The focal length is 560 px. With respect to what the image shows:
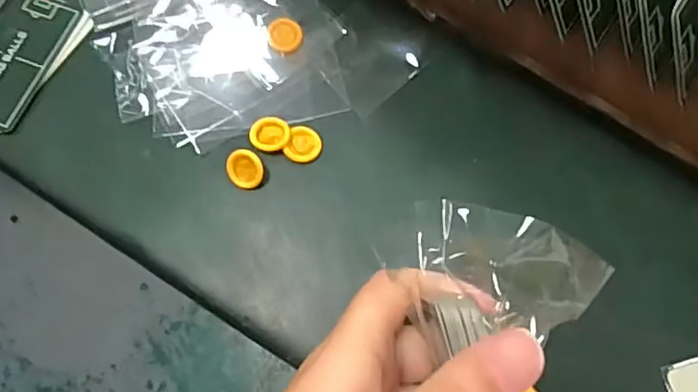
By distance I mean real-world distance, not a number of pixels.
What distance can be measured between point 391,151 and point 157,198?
0.415 ft

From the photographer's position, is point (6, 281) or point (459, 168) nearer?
point (459, 168)

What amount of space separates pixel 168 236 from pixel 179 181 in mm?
30

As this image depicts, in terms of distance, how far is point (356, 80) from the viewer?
0.309m

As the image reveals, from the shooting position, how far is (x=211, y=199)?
29.8 cm

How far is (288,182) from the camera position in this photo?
29.8cm

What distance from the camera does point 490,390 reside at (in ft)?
0.502

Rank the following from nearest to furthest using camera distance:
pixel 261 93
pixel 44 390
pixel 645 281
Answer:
pixel 645 281 → pixel 261 93 → pixel 44 390

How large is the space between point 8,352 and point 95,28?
0.916 m

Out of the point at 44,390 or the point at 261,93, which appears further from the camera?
the point at 44,390

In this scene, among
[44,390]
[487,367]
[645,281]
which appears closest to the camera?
[487,367]

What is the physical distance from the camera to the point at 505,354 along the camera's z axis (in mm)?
155

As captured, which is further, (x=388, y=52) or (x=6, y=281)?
(x=6, y=281)

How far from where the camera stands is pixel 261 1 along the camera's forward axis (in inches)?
12.95

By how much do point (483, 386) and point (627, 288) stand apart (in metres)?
0.161

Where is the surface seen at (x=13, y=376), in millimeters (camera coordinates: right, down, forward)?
(-589, 316, 1022)

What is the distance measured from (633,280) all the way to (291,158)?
18.5cm

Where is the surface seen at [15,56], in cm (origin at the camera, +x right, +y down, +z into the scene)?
(-19.2, -8.0, 32.4)

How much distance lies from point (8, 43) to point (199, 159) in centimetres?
13.8

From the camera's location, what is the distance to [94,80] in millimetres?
315

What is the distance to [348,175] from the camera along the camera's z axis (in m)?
0.298

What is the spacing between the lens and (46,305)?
1.028 m

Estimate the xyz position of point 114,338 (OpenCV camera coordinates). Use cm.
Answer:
(-41.2, 25.0, 101.4)
